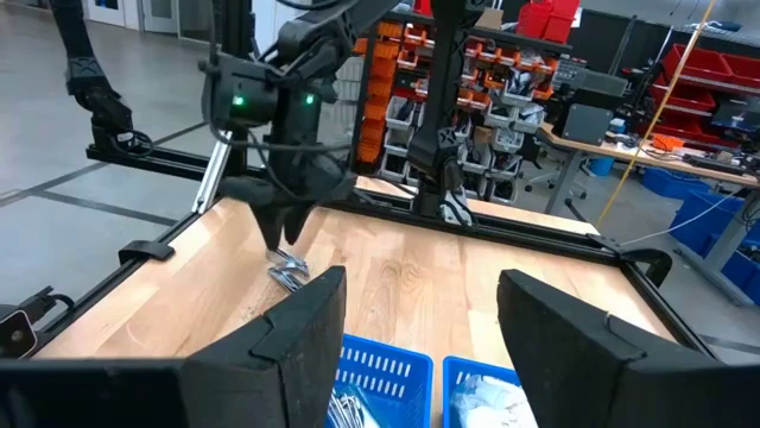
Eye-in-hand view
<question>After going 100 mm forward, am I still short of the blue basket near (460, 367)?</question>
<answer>yes</answer>
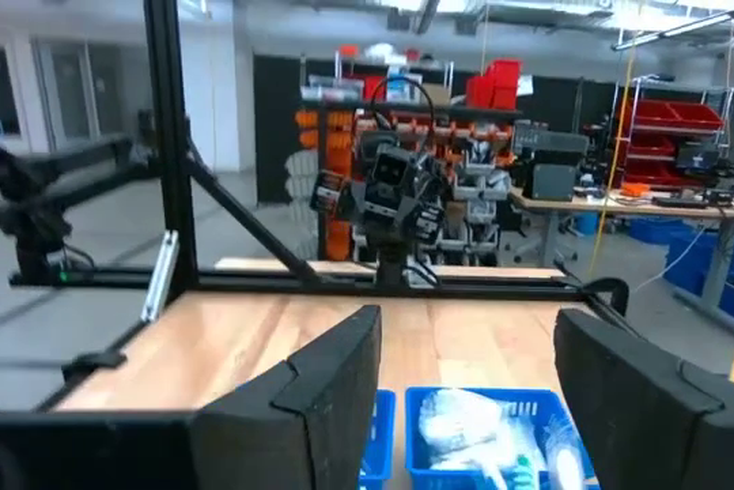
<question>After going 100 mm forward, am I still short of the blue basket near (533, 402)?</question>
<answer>yes</answer>
